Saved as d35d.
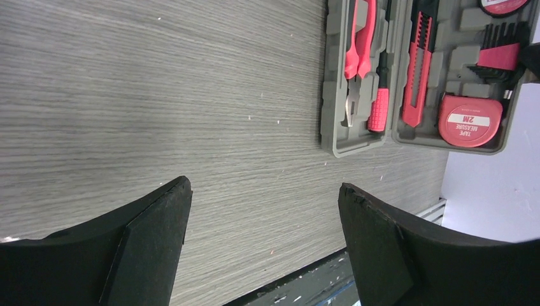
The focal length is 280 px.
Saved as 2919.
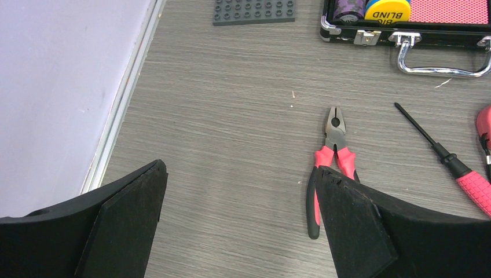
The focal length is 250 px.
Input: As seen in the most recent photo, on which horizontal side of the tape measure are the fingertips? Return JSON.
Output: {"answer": "left"}
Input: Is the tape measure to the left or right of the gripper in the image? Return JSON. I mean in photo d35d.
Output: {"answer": "right"}
